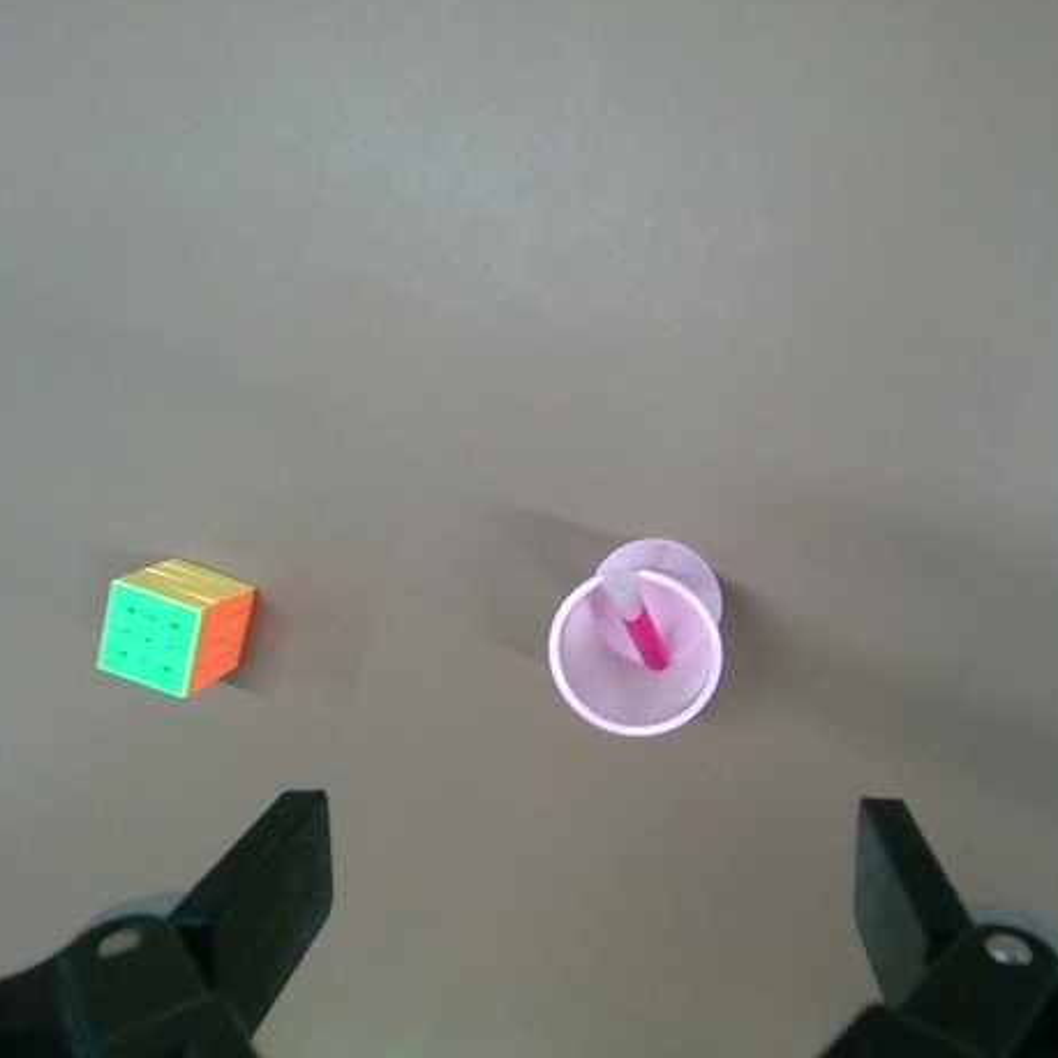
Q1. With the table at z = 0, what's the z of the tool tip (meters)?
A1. 0.387 meters

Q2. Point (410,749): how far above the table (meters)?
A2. 0.000 meters

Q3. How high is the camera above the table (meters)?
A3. 0.536 meters

